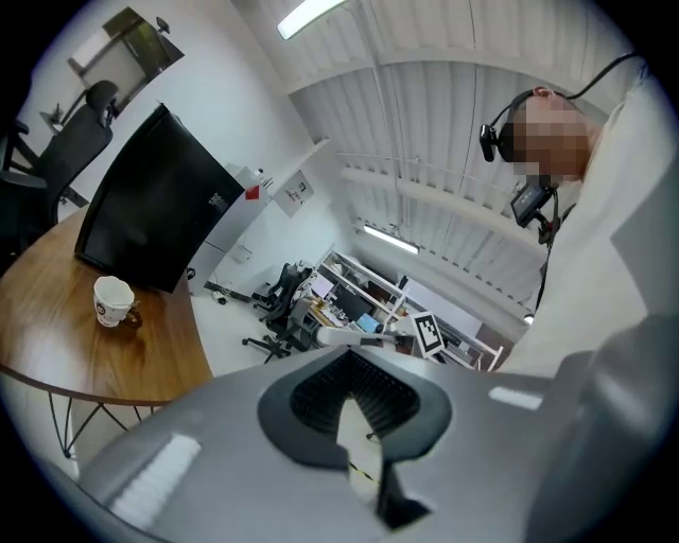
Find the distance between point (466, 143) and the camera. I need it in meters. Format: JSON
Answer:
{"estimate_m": 1.08}
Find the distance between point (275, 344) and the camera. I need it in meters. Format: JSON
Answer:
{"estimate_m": 1.71}
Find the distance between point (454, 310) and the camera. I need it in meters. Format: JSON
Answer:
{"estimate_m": 3.55}
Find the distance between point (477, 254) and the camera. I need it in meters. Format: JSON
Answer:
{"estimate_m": 2.20}
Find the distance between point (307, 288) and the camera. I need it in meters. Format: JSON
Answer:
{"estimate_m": 1.80}
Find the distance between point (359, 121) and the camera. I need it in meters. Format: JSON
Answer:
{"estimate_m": 1.63}
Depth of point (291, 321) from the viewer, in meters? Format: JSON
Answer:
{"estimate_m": 1.57}
